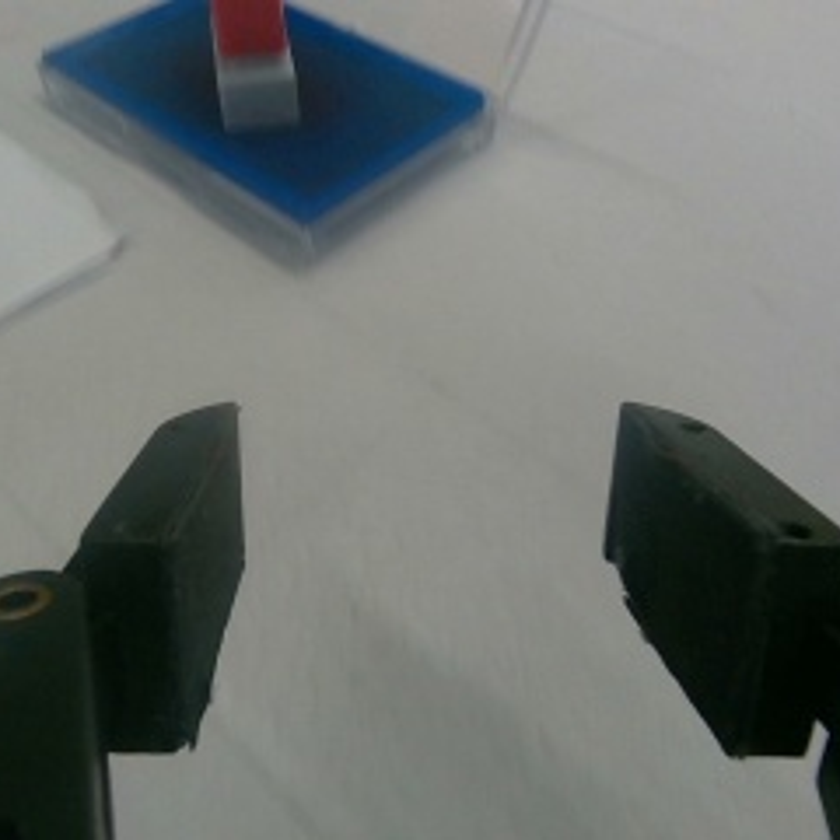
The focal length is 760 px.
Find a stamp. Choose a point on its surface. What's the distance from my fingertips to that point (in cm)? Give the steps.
Where the fingertips would meet: at (419, 463), depth: about 11.2 cm
Stamp: at (250, 68), depth: about 22.8 cm
Ahead = object depth - fingertip depth = 22.8 - 11.2 = 11.6 cm
Right of the fingertips: about -4.2 cm
Down from the fingertips: about -11.2 cm
Straight-line distance = sqrt(ahead^2 + right^2 + down^2) = sqrt(11.6^2 + (-4.2)^2 + (-11.2)^2) = 16.7 cm
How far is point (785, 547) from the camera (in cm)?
6.9
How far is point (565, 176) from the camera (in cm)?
24.5
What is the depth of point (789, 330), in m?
0.205
